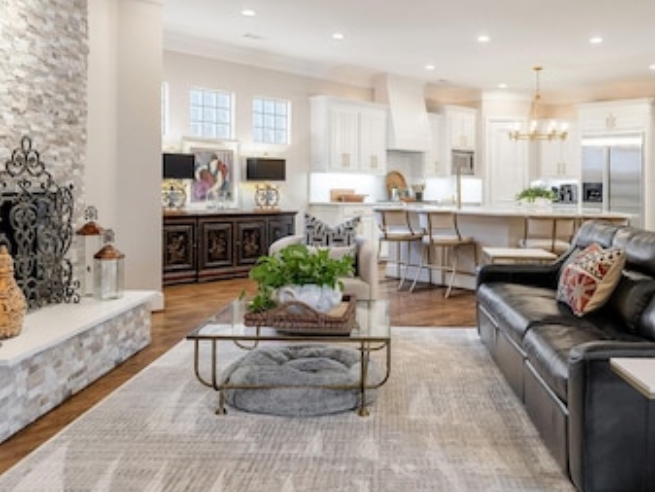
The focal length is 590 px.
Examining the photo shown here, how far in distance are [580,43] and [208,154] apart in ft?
16.7

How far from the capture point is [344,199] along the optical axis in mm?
9307

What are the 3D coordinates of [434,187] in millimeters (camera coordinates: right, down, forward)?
(1982, -1075, 10676)

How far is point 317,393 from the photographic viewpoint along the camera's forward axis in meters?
3.41

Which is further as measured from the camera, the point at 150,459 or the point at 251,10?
the point at 251,10

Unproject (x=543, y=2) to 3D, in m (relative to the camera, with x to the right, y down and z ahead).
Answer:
(2.14, -2.41, 5.46)

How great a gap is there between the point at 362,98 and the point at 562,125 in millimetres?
3764

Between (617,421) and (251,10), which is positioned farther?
(251,10)

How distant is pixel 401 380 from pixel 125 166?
10.8 ft

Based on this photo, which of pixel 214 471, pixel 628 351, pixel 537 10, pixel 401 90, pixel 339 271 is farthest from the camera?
pixel 401 90

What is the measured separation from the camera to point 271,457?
280 cm

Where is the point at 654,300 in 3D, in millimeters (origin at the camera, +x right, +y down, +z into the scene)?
(1745, 296, 2999)

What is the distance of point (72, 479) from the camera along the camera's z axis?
107 inches

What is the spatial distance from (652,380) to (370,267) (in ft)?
10.4

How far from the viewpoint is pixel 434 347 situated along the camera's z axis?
455 cm

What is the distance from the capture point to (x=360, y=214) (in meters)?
9.12

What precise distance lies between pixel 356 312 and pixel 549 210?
412 cm

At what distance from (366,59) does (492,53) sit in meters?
1.82

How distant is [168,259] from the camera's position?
7.50 metres

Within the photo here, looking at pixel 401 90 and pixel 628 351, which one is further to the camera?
pixel 401 90

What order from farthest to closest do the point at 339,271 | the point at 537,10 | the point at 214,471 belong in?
1. the point at 537,10
2. the point at 339,271
3. the point at 214,471

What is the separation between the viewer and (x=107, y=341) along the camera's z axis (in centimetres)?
417

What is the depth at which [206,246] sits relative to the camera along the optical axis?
778 cm
